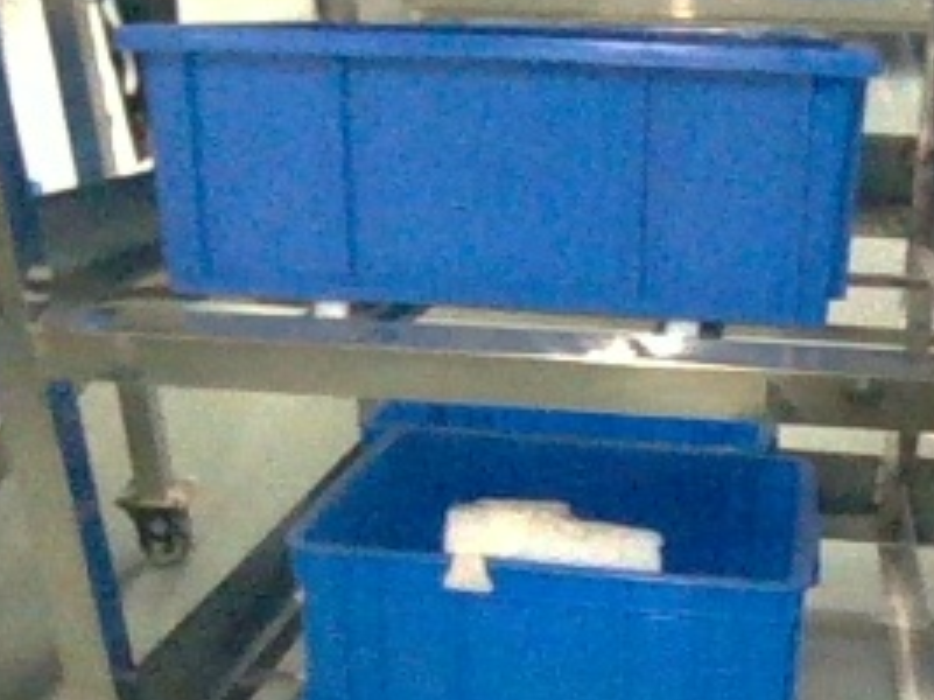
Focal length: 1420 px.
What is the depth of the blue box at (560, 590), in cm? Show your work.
True size ≈ 40.2 cm
Edges: (296, 565), (801, 614)
Apparent size = √((801 - 296)² + (614 - 565)²) = 507 px
Distance from the camera = focal length × true size / apparent size = 1420 × 40.2 / 507 = 112.6 cm
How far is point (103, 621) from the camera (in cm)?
102.2
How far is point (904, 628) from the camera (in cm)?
143.3
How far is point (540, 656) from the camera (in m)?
1.134
